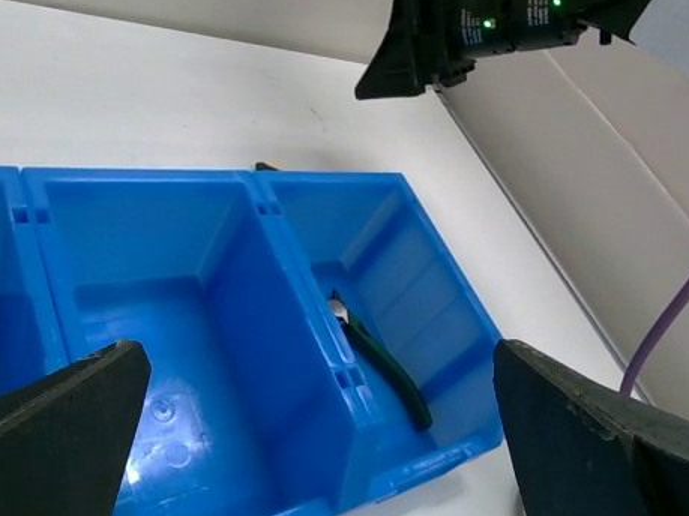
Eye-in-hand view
If I'm looking through this camera, how far away is the blue tray at (299,312) in cm? Digits only. -> 37.3
how far apart the spot at (264,446) and the spot at (482,350)
[cm] Digits only. -> 17.9
What's the z-distance of the spot at (416,326) from the camera in cm? Digits only. -> 50.3
Locate the dark-handled pliers with one point. -> (386,365)
